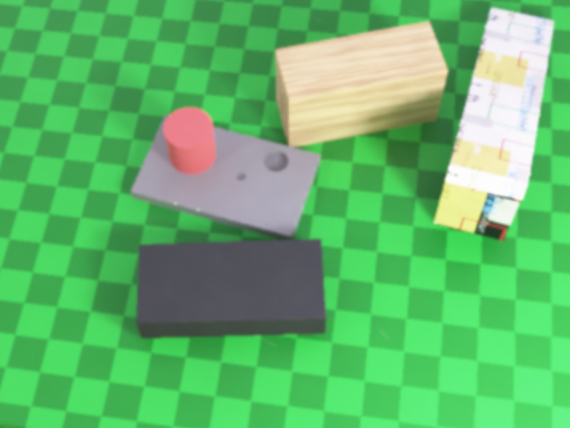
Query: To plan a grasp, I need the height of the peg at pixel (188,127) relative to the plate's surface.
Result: 4 centimeters.
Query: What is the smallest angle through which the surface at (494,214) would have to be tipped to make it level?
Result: 90 degrees.
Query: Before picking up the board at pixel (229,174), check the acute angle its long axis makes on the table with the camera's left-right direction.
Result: 18 degrees.
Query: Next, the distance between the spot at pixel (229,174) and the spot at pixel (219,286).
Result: 11 centimeters.
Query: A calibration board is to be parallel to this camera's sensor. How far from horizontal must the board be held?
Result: 29 degrees.
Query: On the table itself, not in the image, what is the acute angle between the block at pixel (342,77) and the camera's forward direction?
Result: 78 degrees.
